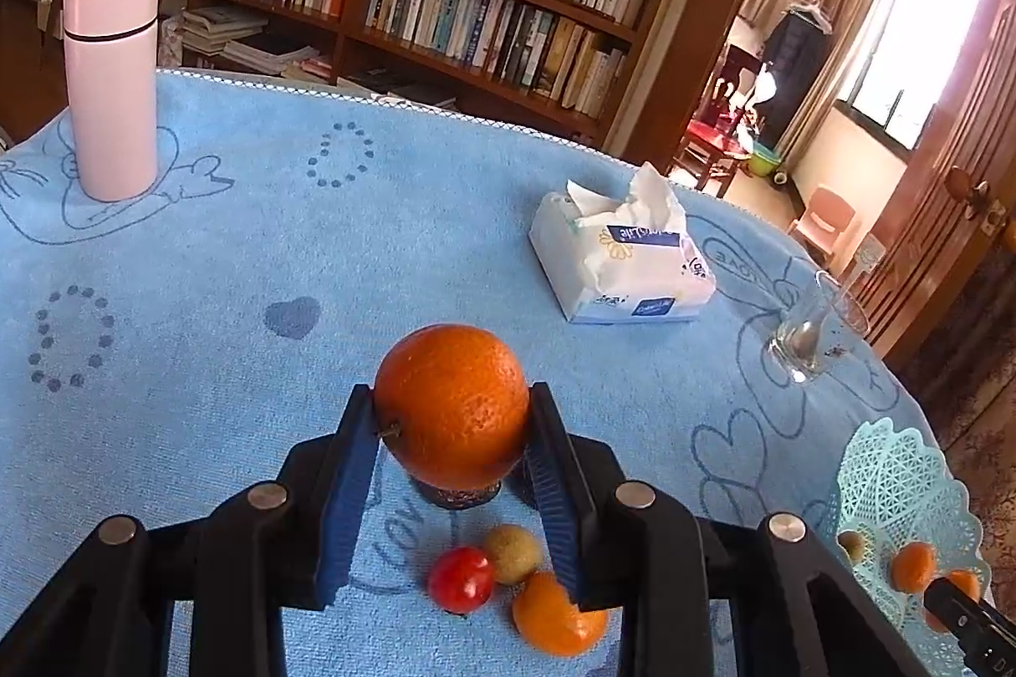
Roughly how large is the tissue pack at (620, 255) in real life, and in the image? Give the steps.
Physical size ≈ 10.5 cm
Edges: (591, 191), (650, 321)
Size in pixels = √((650 − 591)² + (321 − 191)²) = 143 px
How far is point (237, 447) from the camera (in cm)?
21.1
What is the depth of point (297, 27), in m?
1.647
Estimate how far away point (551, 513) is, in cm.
8.6
